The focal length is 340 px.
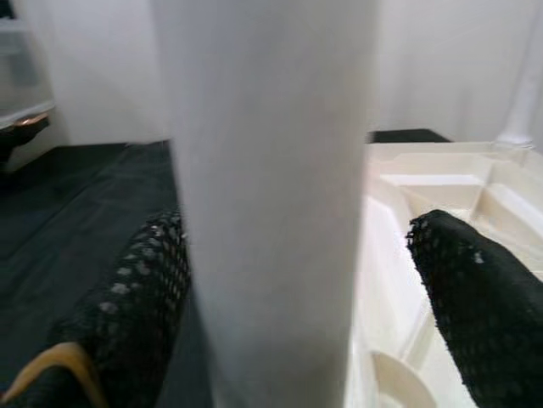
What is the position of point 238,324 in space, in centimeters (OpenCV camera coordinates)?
(-0.7, 2.5, 7.0)

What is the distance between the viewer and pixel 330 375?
7.7cm

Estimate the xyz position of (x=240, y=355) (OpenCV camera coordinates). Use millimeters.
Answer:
(-7, 33, 73)

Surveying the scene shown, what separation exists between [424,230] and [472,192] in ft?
1.24

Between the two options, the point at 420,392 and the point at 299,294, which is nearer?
the point at 299,294

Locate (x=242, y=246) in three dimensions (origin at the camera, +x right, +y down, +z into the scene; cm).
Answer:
(-0.5, 0.8, 6.2)

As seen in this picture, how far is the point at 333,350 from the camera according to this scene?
0.07m

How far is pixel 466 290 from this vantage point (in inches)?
2.84

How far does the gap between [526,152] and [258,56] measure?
19.29 inches

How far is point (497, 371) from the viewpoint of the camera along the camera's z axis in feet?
0.20

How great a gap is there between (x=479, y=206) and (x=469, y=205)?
0.034ft

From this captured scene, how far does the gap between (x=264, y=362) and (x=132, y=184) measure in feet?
1.59

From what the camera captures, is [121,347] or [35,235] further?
[35,235]

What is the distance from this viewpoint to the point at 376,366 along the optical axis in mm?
195

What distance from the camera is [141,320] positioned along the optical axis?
0.06 meters

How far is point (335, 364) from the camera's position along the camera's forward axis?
7.7 cm

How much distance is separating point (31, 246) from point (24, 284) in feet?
0.24

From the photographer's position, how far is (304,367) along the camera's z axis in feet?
0.24

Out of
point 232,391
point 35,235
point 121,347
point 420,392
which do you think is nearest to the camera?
point 121,347

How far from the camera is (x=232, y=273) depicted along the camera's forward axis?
65 mm

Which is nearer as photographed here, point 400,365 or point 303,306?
point 303,306

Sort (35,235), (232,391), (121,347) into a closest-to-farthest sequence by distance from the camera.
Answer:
(121,347) → (232,391) → (35,235)

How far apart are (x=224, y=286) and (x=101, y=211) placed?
415 millimetres
